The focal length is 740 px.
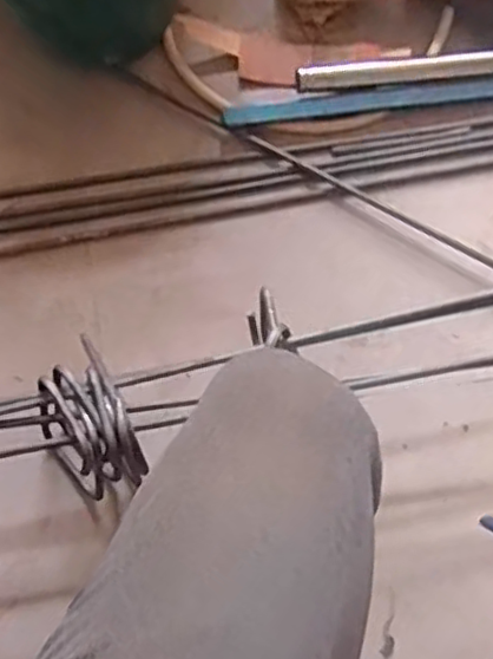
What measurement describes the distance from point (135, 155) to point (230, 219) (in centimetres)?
11.8

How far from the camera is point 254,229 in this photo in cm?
75.0

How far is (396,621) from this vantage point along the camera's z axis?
2.117 feet

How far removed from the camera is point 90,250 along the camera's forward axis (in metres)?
0.731

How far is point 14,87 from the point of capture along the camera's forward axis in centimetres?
77.3

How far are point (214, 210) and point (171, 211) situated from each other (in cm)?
4.3

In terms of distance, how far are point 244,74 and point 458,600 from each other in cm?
56.2

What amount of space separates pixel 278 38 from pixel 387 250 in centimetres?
26.2

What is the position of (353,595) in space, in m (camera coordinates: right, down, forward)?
(0.062, 0.155, 0.419)

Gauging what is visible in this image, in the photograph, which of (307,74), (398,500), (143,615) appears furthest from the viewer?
(307,74)

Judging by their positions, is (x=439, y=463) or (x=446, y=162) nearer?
(x=439, y=463)

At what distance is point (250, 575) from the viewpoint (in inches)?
15.18

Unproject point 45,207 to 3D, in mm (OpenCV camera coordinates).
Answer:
(-202, -120, 743)

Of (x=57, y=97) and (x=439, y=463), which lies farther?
(x=57, y=97)

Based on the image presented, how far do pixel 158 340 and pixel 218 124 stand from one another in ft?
0.783

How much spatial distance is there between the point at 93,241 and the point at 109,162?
8.8 cm

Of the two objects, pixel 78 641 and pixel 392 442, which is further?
pixel 392 442

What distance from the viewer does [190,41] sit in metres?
0.793

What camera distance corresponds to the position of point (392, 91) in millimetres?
788

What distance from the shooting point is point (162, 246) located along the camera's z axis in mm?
742

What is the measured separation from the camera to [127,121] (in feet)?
2.539

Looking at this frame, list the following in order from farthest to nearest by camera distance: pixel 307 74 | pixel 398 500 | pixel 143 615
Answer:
pixel 307 74, pixel 398 500, pixel 143 615

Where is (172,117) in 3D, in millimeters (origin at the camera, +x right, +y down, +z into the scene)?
(-77, -215, 779)
